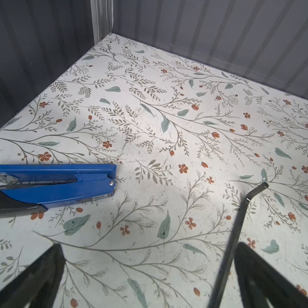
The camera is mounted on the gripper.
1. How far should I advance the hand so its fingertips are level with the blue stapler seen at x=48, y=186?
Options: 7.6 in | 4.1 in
4.1 in
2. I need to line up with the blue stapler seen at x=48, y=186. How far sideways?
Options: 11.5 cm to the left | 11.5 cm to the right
11.5 cm to the left
